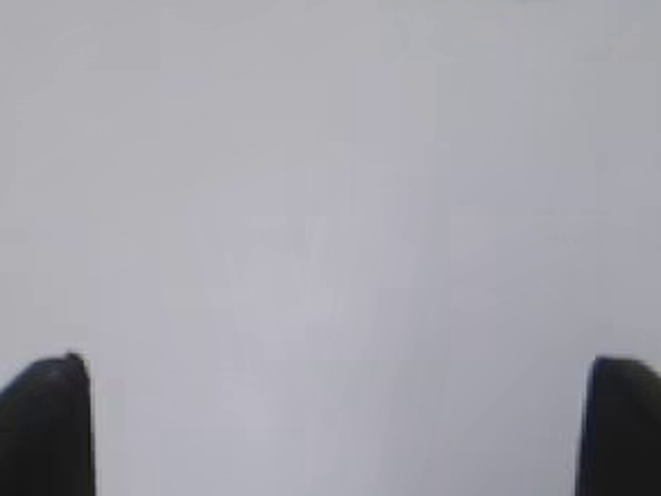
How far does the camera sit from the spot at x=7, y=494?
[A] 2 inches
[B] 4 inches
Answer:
[B]
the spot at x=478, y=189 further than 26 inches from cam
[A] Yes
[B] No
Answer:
[B]
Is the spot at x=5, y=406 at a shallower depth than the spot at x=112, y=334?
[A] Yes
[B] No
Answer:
[A]
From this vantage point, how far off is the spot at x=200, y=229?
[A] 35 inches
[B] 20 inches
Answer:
[B]
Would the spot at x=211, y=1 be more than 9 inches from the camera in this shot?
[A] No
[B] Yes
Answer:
[B]
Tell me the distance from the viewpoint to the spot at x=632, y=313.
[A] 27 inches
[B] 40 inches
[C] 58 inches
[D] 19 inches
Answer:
[D]
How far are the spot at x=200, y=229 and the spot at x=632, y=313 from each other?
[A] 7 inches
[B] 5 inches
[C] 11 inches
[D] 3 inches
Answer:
[A]
